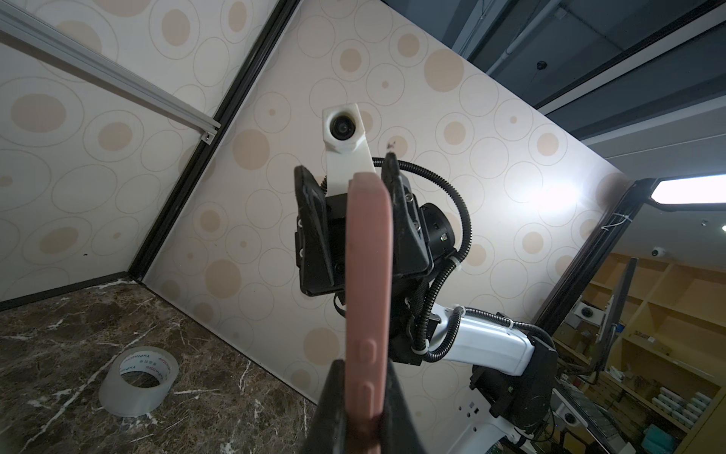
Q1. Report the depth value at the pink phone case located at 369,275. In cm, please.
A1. 6.3 cm.

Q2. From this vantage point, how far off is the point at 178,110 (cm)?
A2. 53.9 cm.

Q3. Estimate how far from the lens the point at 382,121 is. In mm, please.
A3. 694 mm.

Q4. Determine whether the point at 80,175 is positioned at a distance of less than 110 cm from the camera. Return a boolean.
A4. True

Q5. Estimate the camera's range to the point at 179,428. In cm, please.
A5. 43.7 cm.

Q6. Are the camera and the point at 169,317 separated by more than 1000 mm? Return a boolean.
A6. False

